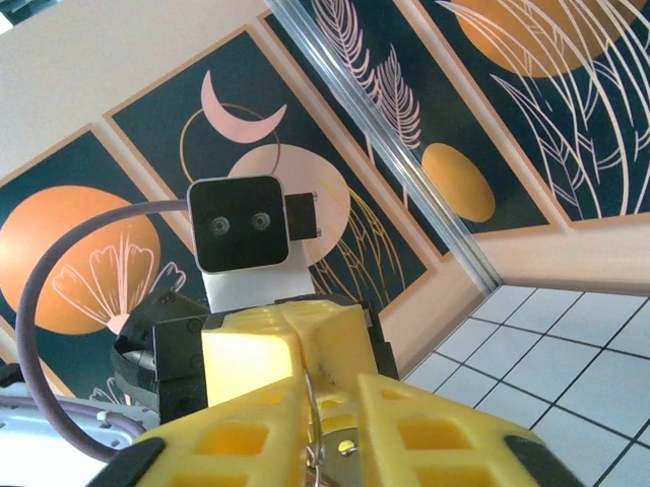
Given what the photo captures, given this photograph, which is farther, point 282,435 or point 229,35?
point 229,35

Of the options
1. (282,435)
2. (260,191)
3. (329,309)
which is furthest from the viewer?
(260,191)

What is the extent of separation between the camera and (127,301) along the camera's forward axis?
720 mm

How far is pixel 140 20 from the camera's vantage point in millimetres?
739

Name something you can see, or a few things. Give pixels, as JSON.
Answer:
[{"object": "keyring", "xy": [312, 411]}]

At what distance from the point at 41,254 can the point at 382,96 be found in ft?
2.22

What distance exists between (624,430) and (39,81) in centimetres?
97.6

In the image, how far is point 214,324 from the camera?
0.432 feet

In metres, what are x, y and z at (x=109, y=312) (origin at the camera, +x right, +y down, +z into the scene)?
(-0.385, 0.117, 0.712)

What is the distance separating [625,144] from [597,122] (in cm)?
3.8

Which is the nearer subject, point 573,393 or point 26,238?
point 573,393

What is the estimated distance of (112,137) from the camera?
2.371ft

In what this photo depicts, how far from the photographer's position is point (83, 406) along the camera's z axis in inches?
11.60

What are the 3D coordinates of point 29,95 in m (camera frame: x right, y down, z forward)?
(-0.513, -0.265, 0.691)

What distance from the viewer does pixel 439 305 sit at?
0.85 meters

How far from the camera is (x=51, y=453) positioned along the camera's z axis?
0.885 feet

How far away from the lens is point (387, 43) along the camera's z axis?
65.2cm

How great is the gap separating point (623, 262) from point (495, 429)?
62.6 cm
